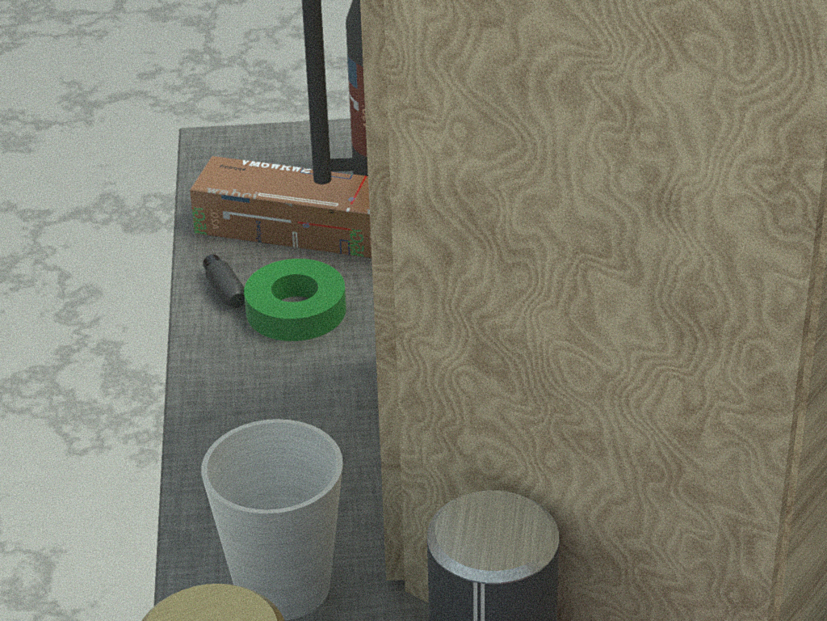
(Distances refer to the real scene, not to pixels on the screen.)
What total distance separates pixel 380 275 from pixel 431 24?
0.16m

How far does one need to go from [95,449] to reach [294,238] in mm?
1164

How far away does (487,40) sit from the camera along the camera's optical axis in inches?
33.20

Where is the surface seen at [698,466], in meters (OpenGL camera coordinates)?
(0.133, -0.073, -0.899)

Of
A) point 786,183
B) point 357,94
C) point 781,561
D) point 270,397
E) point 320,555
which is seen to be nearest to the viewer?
point 786,183

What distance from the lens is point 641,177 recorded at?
0.83m

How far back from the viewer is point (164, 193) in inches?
115.27

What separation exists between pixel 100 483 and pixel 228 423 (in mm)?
1229

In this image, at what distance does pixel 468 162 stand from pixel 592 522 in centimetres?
20.2

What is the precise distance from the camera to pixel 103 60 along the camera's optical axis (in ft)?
10.69

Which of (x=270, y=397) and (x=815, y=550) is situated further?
(x=270, y=397)

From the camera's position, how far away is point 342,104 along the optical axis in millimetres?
3125

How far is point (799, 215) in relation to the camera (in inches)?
31.02

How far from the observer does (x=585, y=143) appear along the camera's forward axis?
2.753 ft

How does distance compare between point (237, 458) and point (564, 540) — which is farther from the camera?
point (237, 458)

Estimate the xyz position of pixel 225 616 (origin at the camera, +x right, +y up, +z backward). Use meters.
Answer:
(-0.091, -0.148, -0.932)

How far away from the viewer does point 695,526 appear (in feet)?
3.02
